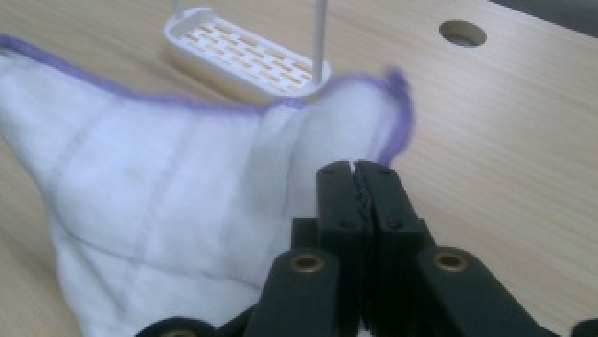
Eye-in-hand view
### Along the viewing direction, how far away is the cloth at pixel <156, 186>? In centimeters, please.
20.3

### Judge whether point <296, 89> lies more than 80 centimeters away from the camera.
No

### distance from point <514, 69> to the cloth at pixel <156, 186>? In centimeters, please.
35.2

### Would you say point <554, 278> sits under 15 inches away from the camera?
Yes

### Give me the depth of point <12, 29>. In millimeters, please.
417

